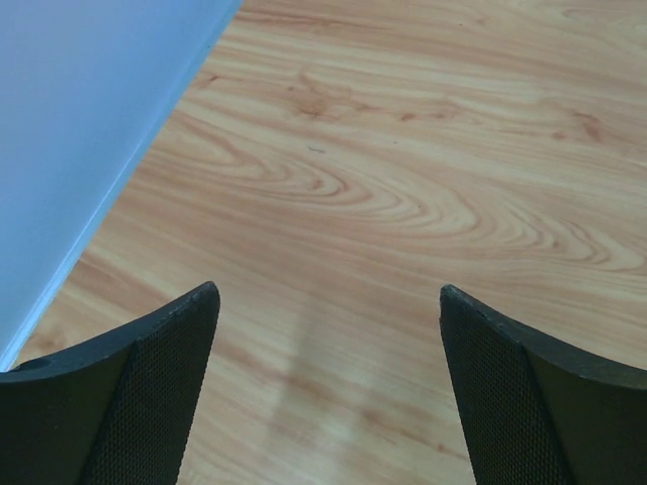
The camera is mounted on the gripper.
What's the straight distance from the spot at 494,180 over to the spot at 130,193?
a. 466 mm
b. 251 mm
b. 251 mm
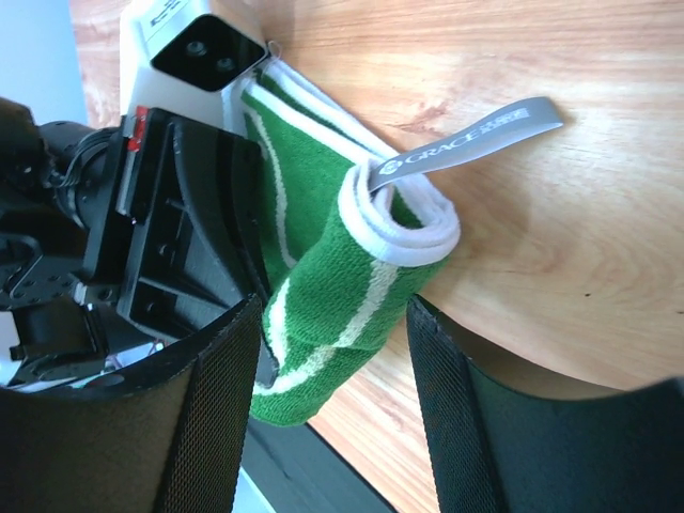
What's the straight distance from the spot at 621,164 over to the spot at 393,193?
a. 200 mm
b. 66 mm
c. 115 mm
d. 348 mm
b. 66 mm
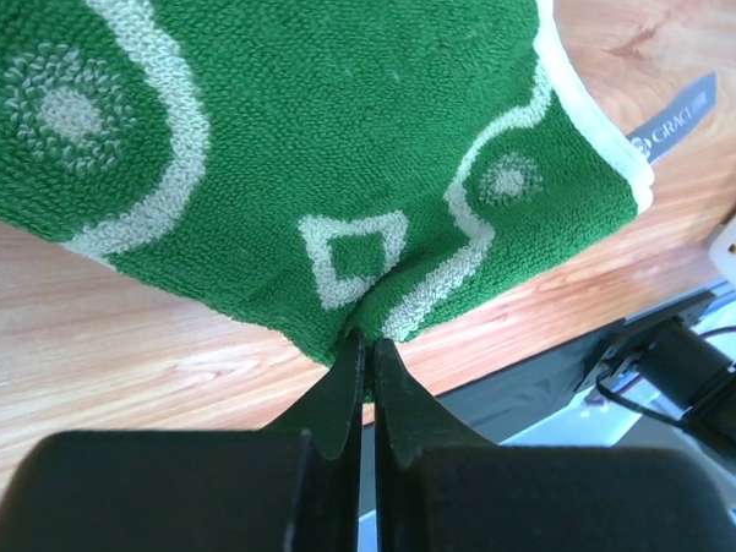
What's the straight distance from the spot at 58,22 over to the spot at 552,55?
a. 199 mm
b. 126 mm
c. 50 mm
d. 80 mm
b. 126 mm
